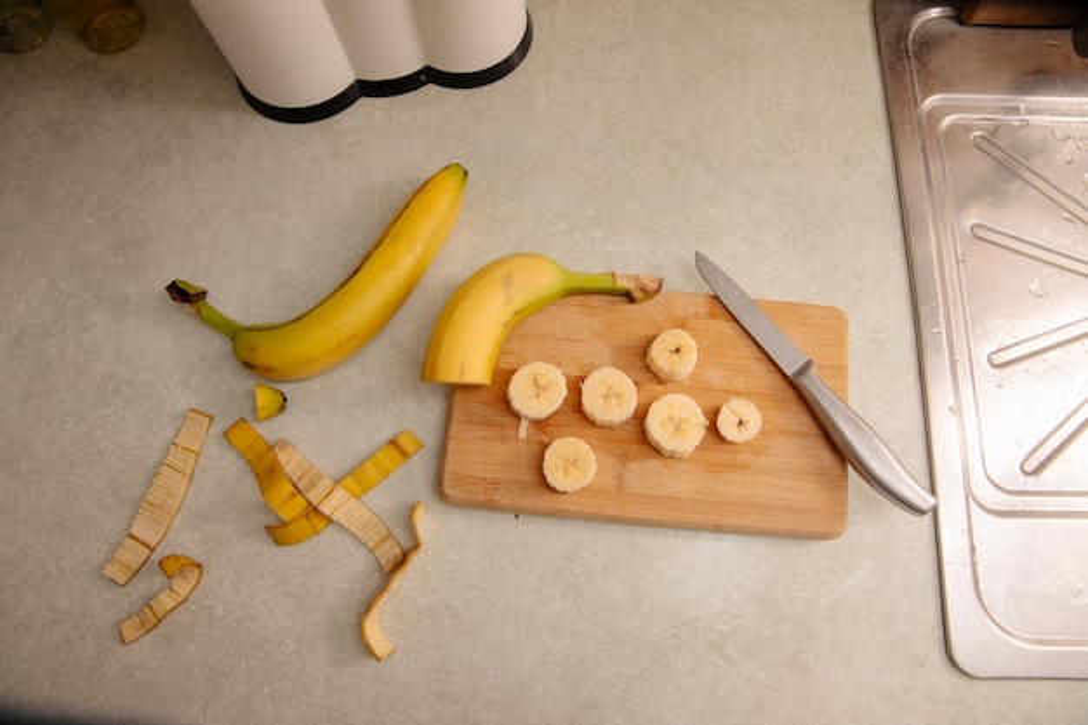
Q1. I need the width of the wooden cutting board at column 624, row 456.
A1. 5.2 inches

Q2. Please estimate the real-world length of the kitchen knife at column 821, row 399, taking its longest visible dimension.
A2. 7.7 inches

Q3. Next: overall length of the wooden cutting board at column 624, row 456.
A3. 8.5 inches

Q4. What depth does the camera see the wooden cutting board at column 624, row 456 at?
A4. 22.9 inches

